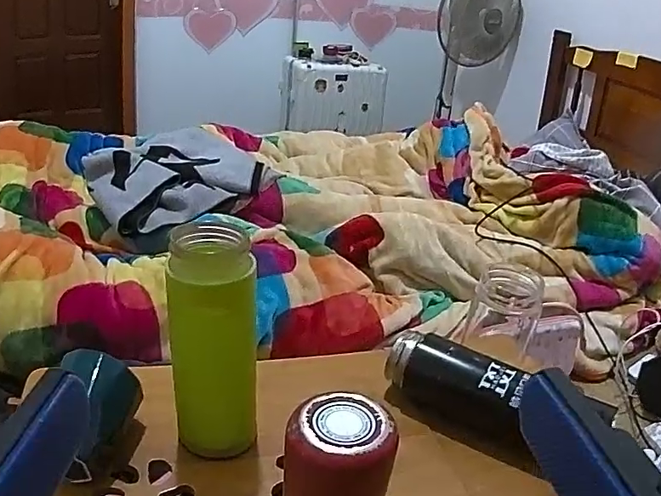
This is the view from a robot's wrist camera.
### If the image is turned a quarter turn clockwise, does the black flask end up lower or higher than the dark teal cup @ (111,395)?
Lower.

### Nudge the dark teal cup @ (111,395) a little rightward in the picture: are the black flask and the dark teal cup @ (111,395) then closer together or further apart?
Closer together.

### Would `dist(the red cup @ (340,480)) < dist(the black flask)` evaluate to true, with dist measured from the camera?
Yes.

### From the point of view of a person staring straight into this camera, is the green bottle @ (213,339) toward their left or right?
Right.

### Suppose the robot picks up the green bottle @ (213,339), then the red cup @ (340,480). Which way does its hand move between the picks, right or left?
Right.

